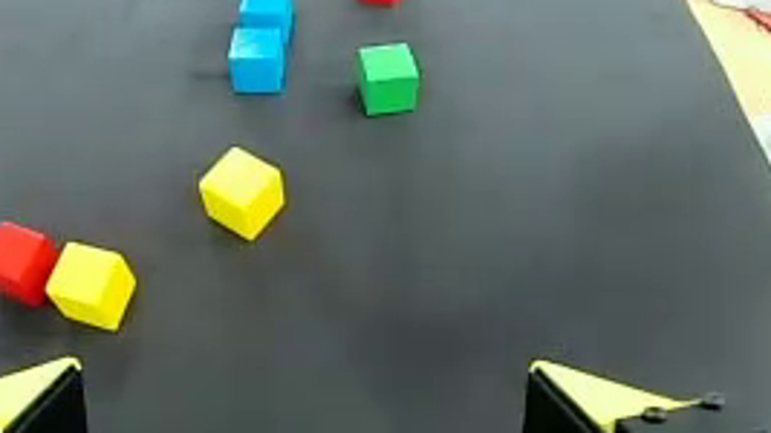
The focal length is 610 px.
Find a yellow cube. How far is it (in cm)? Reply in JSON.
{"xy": [246, 194], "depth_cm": 30.3}
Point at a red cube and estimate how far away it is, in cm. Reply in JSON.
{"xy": [15, 258], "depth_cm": 28.3}
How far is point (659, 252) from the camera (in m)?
0.292
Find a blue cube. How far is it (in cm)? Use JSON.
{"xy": [258, 56], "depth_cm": 36.9}
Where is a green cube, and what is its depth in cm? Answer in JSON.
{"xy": [385, 64], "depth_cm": 35.9}
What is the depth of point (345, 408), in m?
0.255
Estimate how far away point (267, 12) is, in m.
0.397
